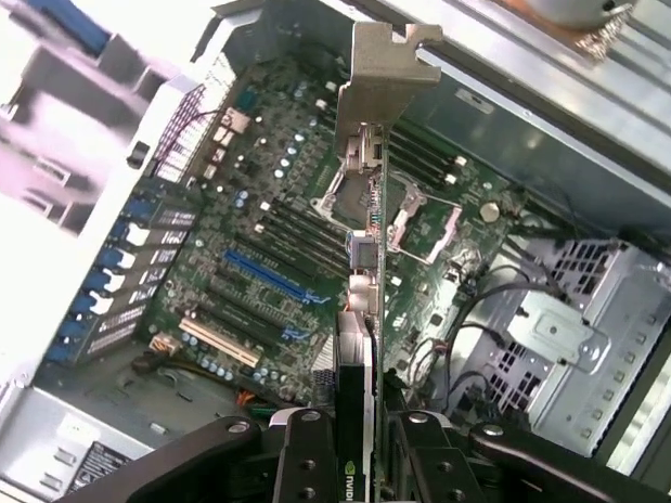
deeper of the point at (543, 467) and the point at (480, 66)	the point at (480, 66)
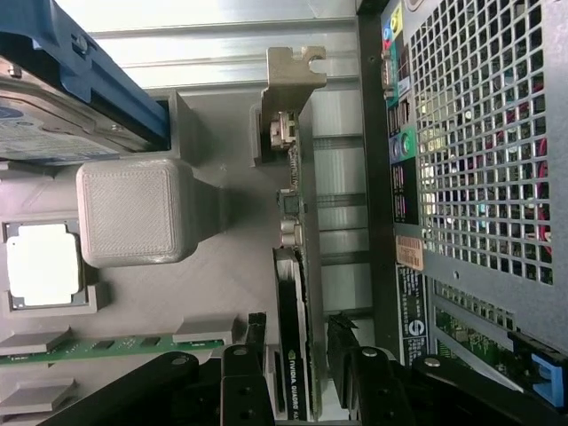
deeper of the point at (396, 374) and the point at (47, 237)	the point at (47, 237)
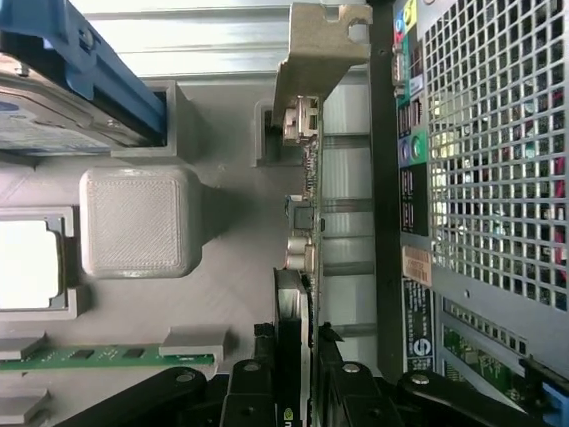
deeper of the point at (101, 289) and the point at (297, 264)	the point at (101, 289)
